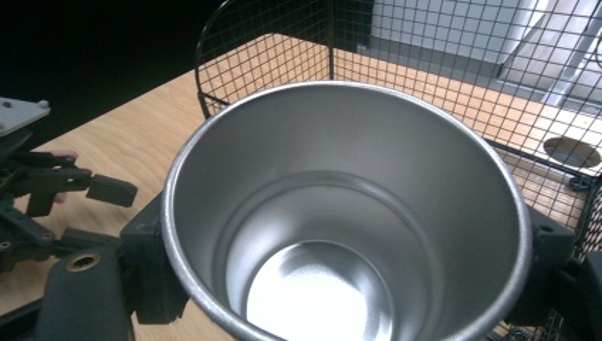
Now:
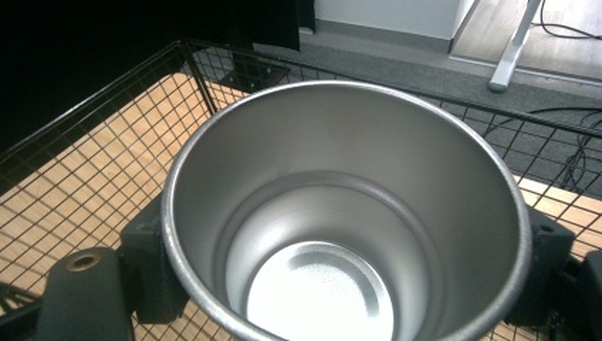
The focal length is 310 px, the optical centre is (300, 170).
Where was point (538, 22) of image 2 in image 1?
[593, 58]
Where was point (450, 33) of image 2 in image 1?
[501, 57]
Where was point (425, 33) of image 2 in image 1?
[475, 56]
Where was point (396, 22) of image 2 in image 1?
[448, 44]
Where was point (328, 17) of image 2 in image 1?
[382, 35]
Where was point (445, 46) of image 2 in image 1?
[494, 70]
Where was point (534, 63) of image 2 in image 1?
[585, 93]
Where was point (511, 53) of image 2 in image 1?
[562, 83]
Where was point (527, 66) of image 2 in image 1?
[578, 95]
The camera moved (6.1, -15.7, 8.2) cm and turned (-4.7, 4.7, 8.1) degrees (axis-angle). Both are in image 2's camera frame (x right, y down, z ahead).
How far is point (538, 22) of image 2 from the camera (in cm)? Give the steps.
Match in image 1: (593, 58)
Lens distortion: small
Corrected for the turn = (593, 58) rotated by (4.7, -4.7, -8.1) degrees = (539, 0)
Disparity in y = 0 - 22 = -22 px
Pixels from centre = 0 - 170 = -170 px
Depth = (focal length * move down - pixels from centre * move ahead) / disparity = (310 * (-15.7) - (-170) * 8.2) / (-22) = (-4867 - (-1394)) / (-22) = -3473 / (-22) = 157.9 cm
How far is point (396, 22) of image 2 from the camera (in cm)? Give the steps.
Match in image 1: (448, 44)
Lens distortion: small
Corrected for the turn = (448, 44) rotated by (4.7, -4.7, -8.1) degrees = (402, 0)
Disparity in y = 0 - 22 = -22 px
Pixels from centre = 0 - 170 = -170 px
Depth = (focal length * move down - pixels from centre * move ahead) / disparity = (310 * (-15.7) - (-170) * 8.2) / (-22) = (-4867 - (-1394)) / (-22) = -3473 / (-22) = 157.9 cm
